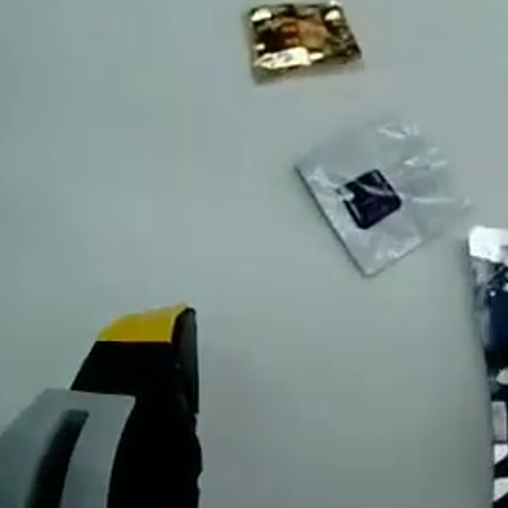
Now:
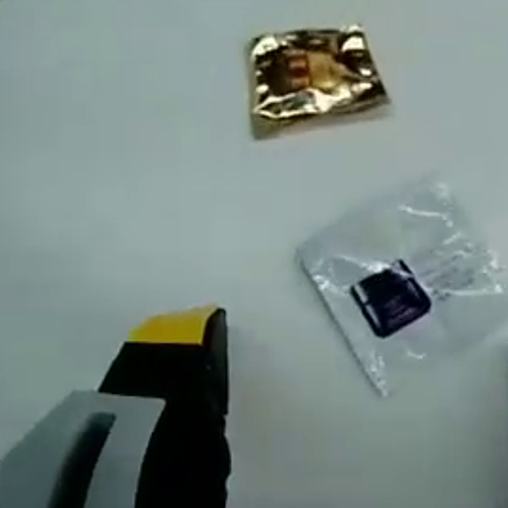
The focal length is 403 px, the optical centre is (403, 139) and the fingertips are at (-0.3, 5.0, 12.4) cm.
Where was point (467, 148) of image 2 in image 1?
[429, 94]
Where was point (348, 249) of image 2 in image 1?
[335, 162]
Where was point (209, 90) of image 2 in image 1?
[208, 51]
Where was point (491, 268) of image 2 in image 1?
[448, 181]
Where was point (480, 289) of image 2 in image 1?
[439, 197]
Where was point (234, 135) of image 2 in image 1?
[233, 83]
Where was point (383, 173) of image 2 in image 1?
[362, 109]
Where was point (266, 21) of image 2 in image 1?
out of view
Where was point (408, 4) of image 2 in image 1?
out of view
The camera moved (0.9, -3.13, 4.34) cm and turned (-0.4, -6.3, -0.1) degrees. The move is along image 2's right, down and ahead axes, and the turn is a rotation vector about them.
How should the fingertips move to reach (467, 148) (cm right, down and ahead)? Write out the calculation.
Match in image 1: (429, 94)
Lens distortion: small
Without the rotation = (429, 94) rotated by (0.4, 6.3, 0.1) degrees = (474, 91)
Shift in y = 91 - 148 = -57 px
Pixels from centre = 91 - 139 = -48 px
Depth = (focal length × move down - pixels from centre × move ahead) / shift = (403 × (-3.13) - (-48) × 4.34) / (-57) = (-1261.39 - (-208.32)) / (-57) = -1053.07 / (-57) = 18.5 cm
Right of the camera = (x - centre x) × depth / focal length = (467 - 403) × 18.5 / 403 = 2.9 cm
Down from the camera = (y - centre y) × depth / focal length = (148 - 139) × 18.5 / 403 = 0.4 cm
From the fingertips = (right, down, depth) - fingertips = (2.9, 0.4, 18.5) - (-0.3, 5.0, 12.4) = (3.2, -4.6, 6.1) cm
Between the fingers? no
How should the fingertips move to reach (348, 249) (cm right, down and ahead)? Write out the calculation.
Match in image 1: (335, 162)
Lens distortion: small
Without the rotation = (335, 162) rotated by (0.4, 6.3, 0.1) degrees = (380, 159)
Shift in y = 159 - 249 = -90 px
Pixels from centre = 159 - 139 = 20 px
Depth = (focal length × move down - pixels from centre × move ahead) / shift = (403 × (-3.13) - 20 × 4.34) / (-90) = (-1261.39 - 86.8) / (-90) = -1348.19 / (-90) = 15.0 cm
Right of the camera = (x - centre x) × depth / focal length = (348 - 403) × 15.0 / 403 = -2.0 cm
Down from the camera = (y - centre y) × depth / focal length = (249 - 139) × 15.0 / 403 = 4.1 cm
From the fingertips = (right, down, depth) - fingertips = (-2.0, 4.1, 15.0) - (-0.3, 5.0, 12.4) = (-1.7, -0.9, 2.6) cm
Between the fingers? no
